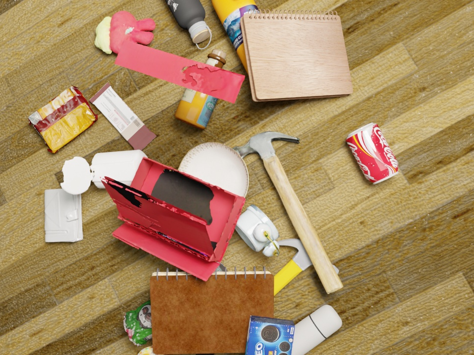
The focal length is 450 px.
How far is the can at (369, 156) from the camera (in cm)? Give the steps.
Edges: (359, 128), (387, 179)
Physical span ≈ 10.9 cm
Span in the image = √((387 − 359)² + (179 − 128)²) = 58 px
Depth = focal length × physical span ÷ span in the image = 450 × 10.9 ÷ 58 = 84.6 cm
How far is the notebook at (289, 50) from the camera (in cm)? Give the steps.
Edges: (245, 56), (347, 56)
Physical span ≈ 19.1 cm
Span in the image = 347 − 245 = 102 px
Depth = focal length × physical span ÷ span in the image = 450 × 19.1 ÷ 102 = 84.3 cm
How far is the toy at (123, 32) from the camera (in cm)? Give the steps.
Edges: (94, 41), (155, 23)
Physical span ≈ 13.1 cm
Span in the image = √((155 − 94)² + (41 − 23)²) = 64 px
Depth = focal length × physical span ÷ span in the image = 450 × 13.1 ÷ 64 = 92.1 cm
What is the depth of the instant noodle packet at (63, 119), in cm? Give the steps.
Edges: (40, 135), (87, 101)
Physical span ≈ 12.3 cm
Span in the image = √((87 − 40)² + (135 − 101)²) = 58 px
Depth = focal length × physical span ÷ span in the image = 450 × 12.3 ÷ 58 = 95.4 cm
